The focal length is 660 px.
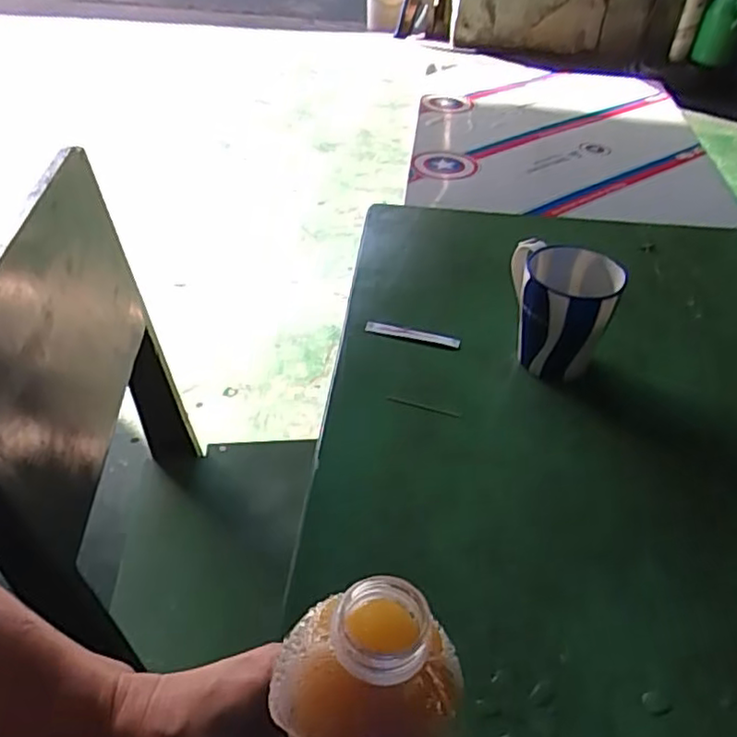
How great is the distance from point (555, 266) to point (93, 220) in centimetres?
45.4

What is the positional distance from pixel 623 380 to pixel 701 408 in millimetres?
68

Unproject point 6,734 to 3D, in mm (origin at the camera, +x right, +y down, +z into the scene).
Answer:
(-141, 142, 257)

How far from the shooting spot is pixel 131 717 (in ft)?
0.86

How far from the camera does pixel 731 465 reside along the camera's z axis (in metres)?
0.53

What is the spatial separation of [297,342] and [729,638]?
4.207ft

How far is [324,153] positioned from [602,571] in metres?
2.49

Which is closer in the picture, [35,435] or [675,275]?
[675,275]

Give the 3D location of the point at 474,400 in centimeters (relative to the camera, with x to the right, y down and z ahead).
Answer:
(9.4, 2.8, 59.1)

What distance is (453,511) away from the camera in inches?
19.55

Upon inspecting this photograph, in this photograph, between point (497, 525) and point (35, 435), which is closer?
point (497, 525)

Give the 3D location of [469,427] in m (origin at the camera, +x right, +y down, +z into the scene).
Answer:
(0.087, 0.050, 0.566)

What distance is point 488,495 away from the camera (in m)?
0.51

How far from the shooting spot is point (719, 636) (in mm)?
423

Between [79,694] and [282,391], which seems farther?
[282,391]

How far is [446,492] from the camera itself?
0.51 meters

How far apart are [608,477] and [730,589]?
0.12 m

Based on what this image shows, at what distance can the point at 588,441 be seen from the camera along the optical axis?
1.830 feet

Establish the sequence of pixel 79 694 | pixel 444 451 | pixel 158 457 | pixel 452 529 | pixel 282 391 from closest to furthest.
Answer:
pixel 79 694, pixel 452 529, pixel 444 451, pixel 158 457, pixel 282 391

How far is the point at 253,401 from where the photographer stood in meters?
1.52

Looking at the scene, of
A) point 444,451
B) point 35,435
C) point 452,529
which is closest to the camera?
point 452,529

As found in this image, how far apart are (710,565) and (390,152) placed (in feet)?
7.90

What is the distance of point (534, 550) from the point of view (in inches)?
18.79
